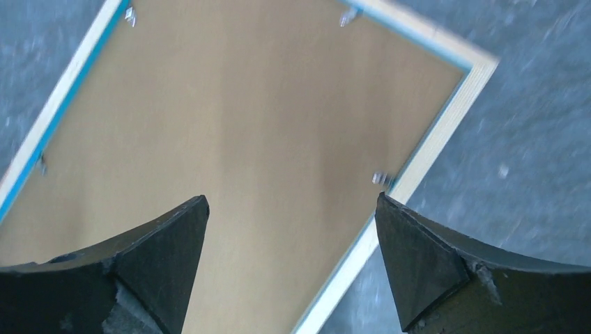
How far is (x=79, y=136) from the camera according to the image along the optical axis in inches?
12.13

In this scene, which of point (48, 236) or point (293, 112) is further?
point (48, 236)

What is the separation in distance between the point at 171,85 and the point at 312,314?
0.832ft

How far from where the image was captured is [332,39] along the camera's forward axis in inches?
10.81

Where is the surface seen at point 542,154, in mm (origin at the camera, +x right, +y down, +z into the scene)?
(207, -12, 249)

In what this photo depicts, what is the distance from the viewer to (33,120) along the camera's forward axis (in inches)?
12.45

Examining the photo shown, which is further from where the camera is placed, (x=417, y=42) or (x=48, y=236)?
(x=48, y=236)

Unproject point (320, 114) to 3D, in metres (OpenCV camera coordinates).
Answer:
(0.025, -0.049, 0.274)

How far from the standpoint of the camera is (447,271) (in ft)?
0.258

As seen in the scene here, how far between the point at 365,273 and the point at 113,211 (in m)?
0.252

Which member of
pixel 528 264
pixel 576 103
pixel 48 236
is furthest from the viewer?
pixel 48 236

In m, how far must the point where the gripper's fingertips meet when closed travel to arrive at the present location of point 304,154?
0.130

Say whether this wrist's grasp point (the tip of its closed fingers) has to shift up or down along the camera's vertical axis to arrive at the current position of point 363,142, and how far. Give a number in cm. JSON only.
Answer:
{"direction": "up", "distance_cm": 3.9}

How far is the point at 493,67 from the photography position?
25.4cm

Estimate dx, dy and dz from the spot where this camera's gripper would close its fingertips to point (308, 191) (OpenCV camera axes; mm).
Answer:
(15, 4, 125)

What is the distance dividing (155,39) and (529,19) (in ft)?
1.115

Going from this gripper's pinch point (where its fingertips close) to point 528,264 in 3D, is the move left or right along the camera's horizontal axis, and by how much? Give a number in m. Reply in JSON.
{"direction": "right", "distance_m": 0.053}

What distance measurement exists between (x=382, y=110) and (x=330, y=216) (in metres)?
0.105

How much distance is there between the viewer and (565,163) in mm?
246

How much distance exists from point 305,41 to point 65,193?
28.8cm

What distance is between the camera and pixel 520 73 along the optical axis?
0.828 ft

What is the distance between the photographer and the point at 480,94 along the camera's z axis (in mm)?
257

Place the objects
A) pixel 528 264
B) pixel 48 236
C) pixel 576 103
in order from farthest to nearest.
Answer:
pixel 48 236 → pixel 576 103 → pixel 528 264

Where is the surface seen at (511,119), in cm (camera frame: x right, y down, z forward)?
(18.4, -4.1, 25.3)

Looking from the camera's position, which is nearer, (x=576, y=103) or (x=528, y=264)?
(x=528, y=264)

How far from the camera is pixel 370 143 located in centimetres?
26.8
